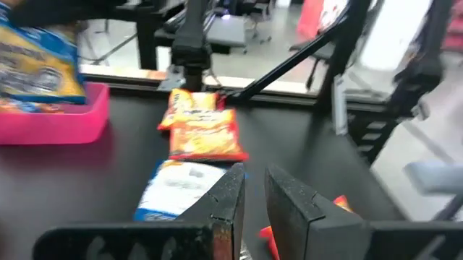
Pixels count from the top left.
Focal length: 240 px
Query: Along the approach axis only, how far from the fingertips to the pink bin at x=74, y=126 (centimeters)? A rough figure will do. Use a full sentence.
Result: In the pointing direction, the distance still to close between the jaws and the pink bin at x=74, y=126 is 27 cm.
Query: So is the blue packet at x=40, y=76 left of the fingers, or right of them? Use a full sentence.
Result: Compared with the jaws, the blue packet at x=40, y=76 is off to the left.
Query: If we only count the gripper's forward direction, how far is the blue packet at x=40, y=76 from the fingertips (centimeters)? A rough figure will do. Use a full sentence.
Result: Along the gripper's pointing direction, the blue packet at x=40, y=76 lies ahead of the fingertips by 28 cm.
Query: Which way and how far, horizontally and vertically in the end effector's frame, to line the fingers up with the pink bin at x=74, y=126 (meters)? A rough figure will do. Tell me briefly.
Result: Move 0.28 m left and 0.07 m down.
